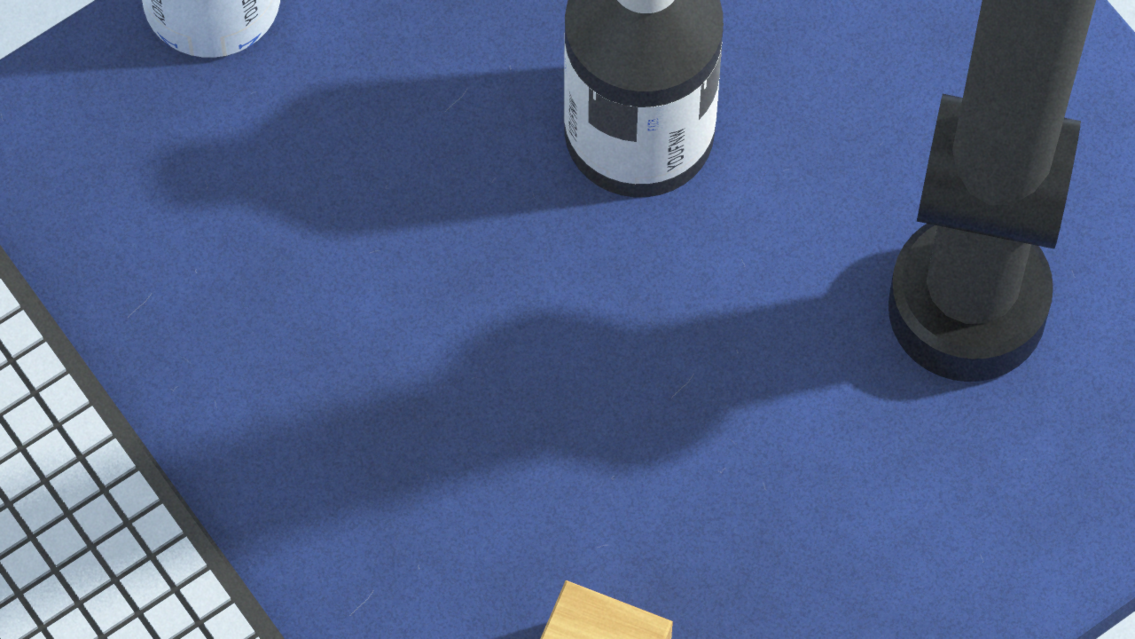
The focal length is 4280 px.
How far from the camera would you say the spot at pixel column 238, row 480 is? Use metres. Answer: 1.91 m
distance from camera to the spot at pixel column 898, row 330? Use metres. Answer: 1.93 m
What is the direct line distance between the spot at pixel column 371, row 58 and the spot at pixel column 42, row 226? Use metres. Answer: 0.17 m
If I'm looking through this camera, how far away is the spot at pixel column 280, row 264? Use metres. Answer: 1.96 m
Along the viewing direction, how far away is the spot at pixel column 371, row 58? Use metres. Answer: 2.00 m
